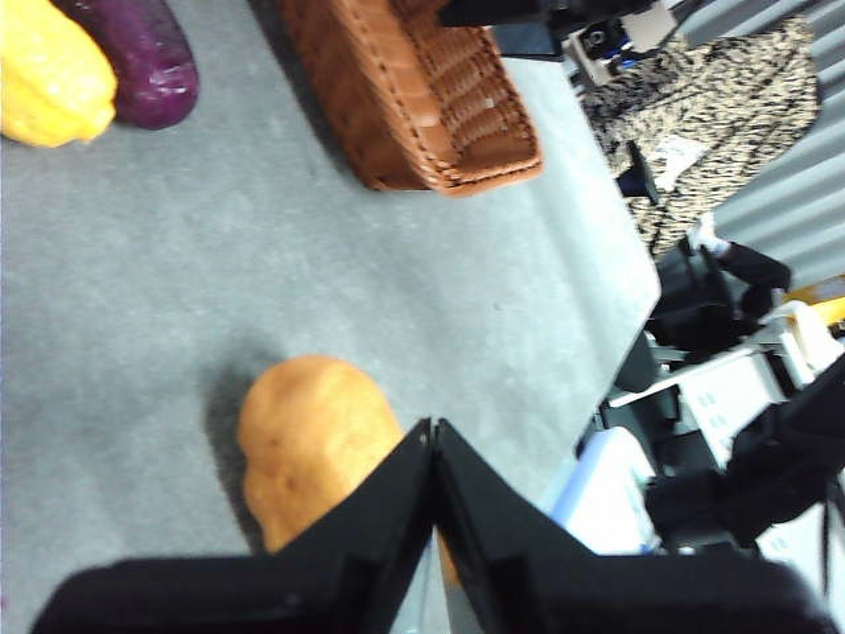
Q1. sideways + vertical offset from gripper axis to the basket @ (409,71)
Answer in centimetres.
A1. left by 1.7, up by 8.7

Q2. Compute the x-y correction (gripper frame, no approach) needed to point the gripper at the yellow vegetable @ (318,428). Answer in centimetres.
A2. left by 4.0, down by 3.8

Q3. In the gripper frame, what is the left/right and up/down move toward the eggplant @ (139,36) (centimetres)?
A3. left by 11.1, up by 9.2

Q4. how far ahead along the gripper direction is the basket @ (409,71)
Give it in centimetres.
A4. 37.6

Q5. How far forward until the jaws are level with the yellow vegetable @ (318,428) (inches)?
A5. 2.7

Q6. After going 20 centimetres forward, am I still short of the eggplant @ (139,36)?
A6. No

